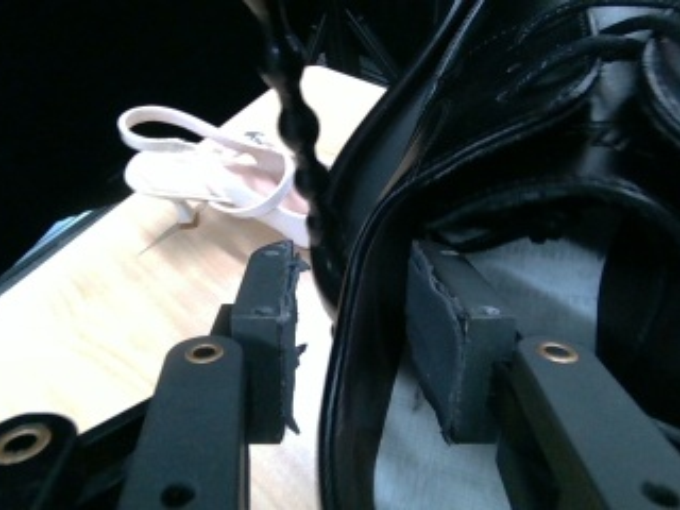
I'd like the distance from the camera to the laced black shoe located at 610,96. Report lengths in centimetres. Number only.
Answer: 8.9
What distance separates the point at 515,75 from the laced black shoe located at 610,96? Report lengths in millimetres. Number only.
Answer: 18
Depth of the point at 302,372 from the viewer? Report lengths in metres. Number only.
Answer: 0.302
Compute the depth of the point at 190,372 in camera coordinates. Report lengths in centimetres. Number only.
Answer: 6.5
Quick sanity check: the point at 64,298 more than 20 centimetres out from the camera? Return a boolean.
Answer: True
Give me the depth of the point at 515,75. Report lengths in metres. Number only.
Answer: 0.094
